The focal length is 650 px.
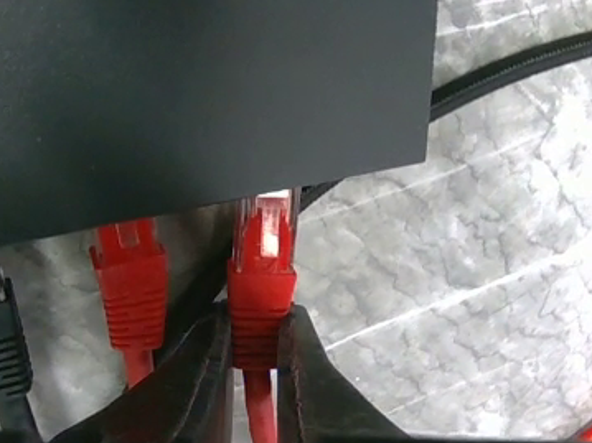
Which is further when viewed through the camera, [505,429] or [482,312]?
[505,429]

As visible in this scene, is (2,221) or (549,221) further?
(549,221)

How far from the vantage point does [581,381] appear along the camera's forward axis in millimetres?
227

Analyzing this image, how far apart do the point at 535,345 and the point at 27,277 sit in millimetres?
154

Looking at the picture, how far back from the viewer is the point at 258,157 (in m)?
0.111

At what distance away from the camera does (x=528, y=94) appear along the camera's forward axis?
16.2 centimetres

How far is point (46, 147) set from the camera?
0.314 ft

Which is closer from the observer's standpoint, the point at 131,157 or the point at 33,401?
the point at 131,157

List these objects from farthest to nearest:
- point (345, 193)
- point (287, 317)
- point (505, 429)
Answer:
1. point (505, 429)
2. point (345, 193)
3. point (287, 317)

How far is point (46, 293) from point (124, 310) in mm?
19

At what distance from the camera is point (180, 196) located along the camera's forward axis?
109 mm

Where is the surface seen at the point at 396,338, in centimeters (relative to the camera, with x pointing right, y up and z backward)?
(2.8, -3.3, -18.1)

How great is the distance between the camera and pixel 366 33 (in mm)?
109

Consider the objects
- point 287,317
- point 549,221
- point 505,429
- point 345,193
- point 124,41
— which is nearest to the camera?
point 124,41

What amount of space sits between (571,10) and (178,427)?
13.4 centimetres

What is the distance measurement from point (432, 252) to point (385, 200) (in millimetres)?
24

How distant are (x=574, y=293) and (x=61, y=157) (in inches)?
6.51

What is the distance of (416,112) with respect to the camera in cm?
12.0

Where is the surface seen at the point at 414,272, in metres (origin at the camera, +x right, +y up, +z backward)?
(0.031, -0.014, -0.173)

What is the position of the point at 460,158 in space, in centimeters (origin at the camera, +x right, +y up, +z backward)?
(4.1, 1.5, -16.2)

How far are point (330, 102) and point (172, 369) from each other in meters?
0.052

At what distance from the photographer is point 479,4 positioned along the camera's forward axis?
0.145m

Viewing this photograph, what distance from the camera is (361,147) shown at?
0.390 feet
